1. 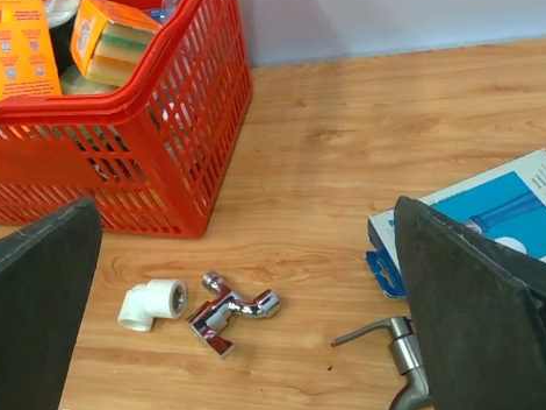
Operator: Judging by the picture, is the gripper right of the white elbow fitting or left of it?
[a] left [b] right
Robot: b
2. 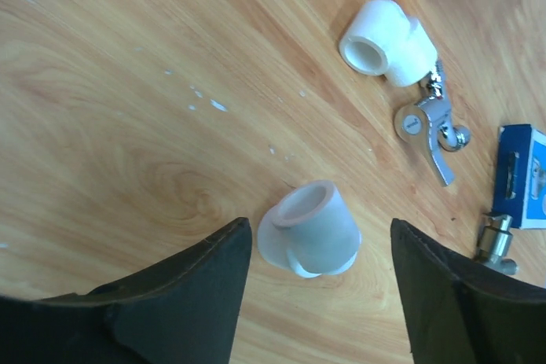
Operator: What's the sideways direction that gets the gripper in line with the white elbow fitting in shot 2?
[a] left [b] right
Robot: b
